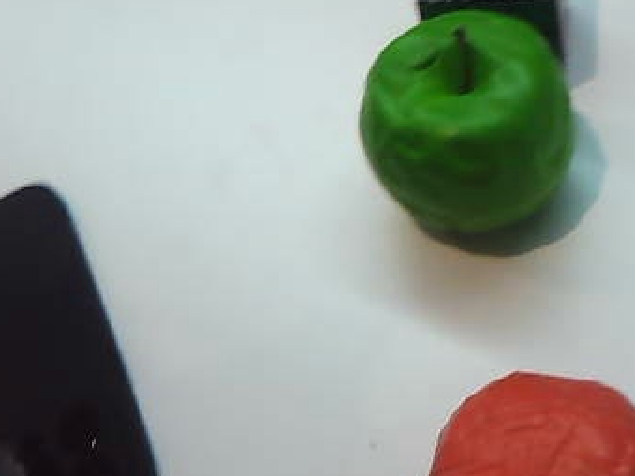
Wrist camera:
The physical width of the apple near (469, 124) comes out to 7.4 cm.
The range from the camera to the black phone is 31.9 cm.
